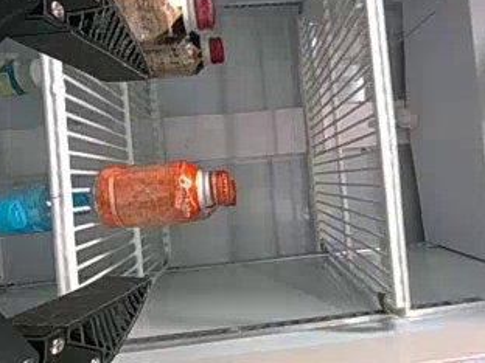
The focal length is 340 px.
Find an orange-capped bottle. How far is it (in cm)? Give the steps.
Location: (170, 194)
Endpoints: (96, 199), (235, 188)
Size in pixels = √((235 - 96)² + (199 - 188)²) = 139 px
Physical size ≈ 13.6 cm
Depth = focal length × physical size / size in pixels = 340 × 13.6 / 139 = 33.3 cm
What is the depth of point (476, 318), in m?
0.306
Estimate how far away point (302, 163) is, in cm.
65.1
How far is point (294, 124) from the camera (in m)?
0.630
